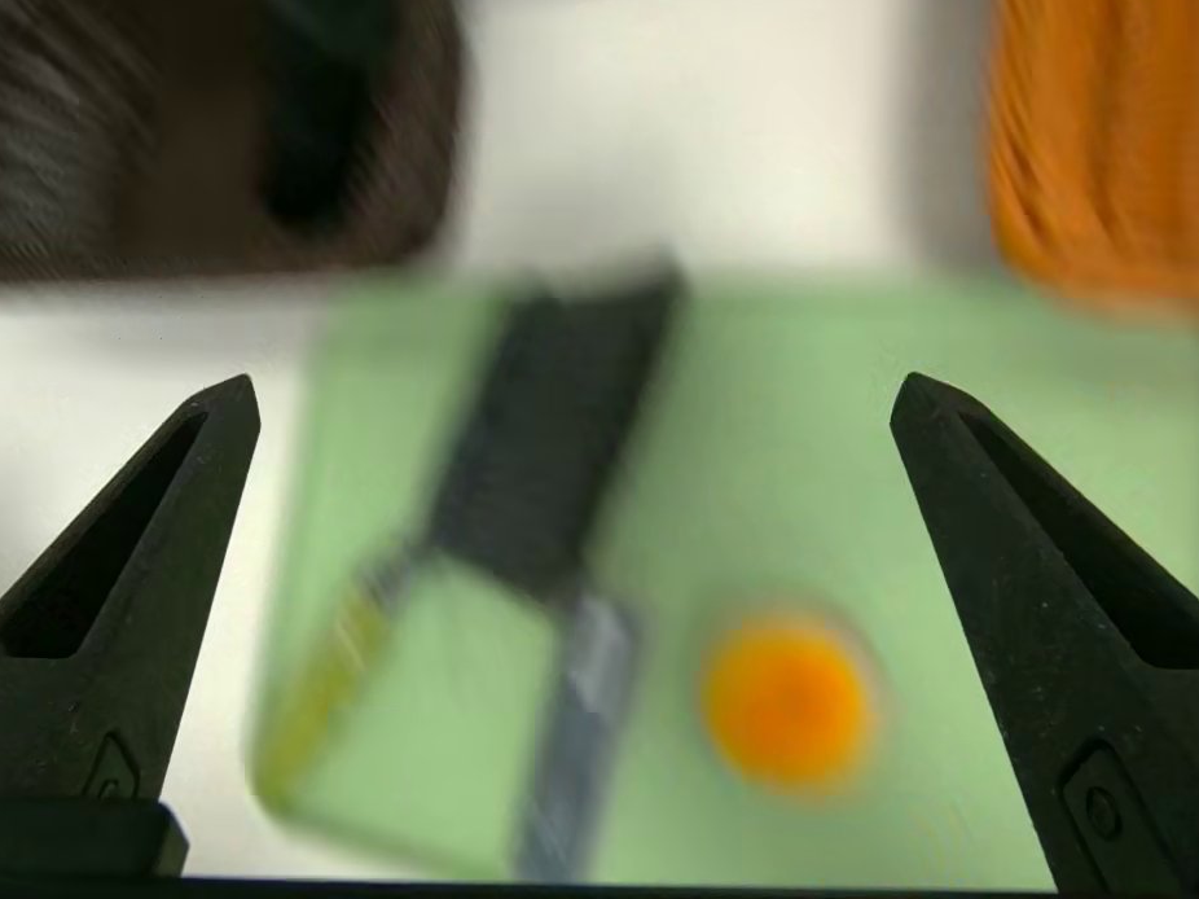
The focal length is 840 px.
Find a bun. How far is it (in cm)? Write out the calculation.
Location: (787, 704)
Opposite edges: (782, 791), (791, 619)
Apparent span = sqrt((791 - 782)^2 + (791 - 619)^2) = 172 px
Physical span: about 6.0 cm
Distance from the camera = focal length * physical span / apparent span = 840 * 6.0 / 172 = 29.3 cm
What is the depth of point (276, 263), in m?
0.34
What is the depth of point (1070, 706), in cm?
7.8
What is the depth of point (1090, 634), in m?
0.07
